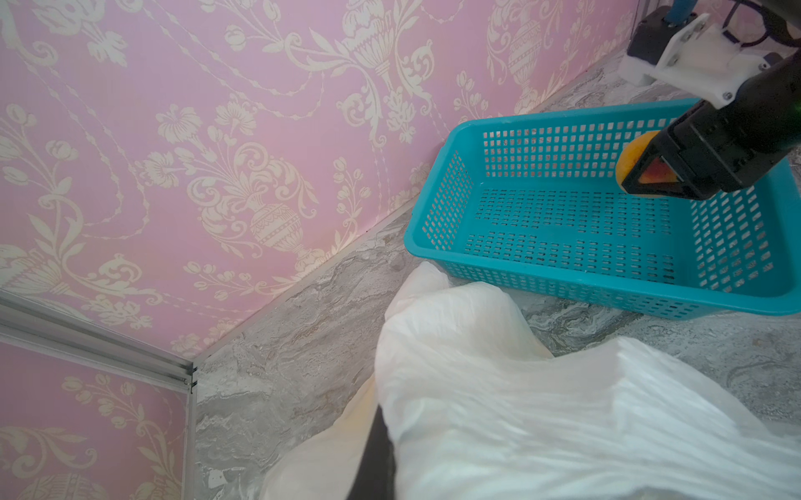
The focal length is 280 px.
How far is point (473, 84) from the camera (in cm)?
53.6
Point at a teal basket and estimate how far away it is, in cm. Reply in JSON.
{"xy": [527, 219], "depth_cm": 45.8}
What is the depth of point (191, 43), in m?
0.33
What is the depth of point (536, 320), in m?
0.36
